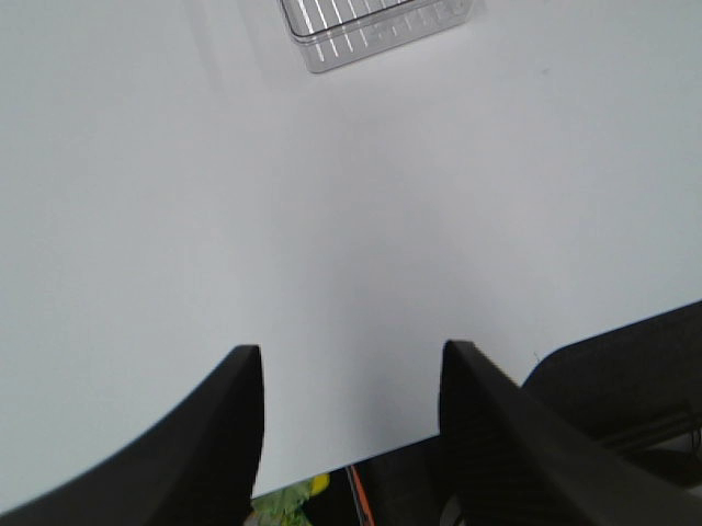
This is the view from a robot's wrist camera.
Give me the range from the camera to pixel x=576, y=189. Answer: 350 millimetres
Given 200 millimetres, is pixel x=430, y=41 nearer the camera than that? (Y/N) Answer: N
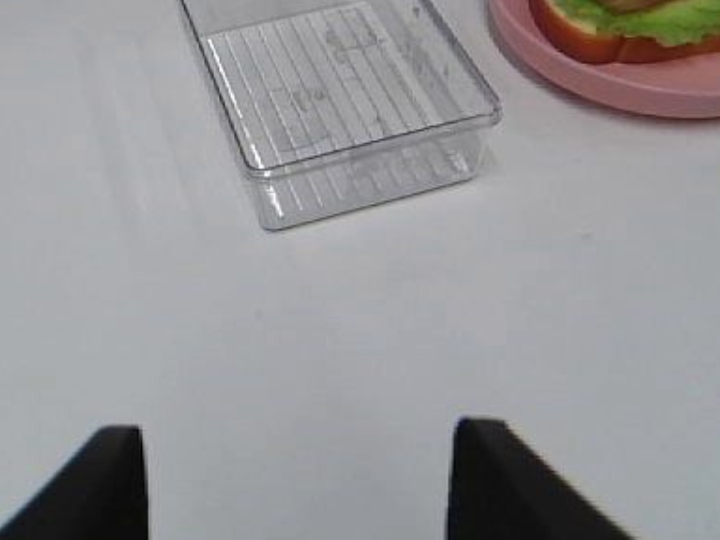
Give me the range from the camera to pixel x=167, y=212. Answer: 482 millimetres
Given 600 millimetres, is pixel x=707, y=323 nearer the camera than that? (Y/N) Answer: Y
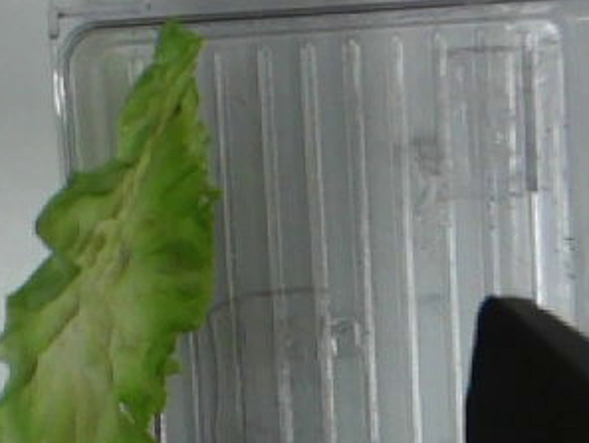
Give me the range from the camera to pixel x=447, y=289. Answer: 264 millimetres
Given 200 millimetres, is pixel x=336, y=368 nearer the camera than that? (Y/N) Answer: N
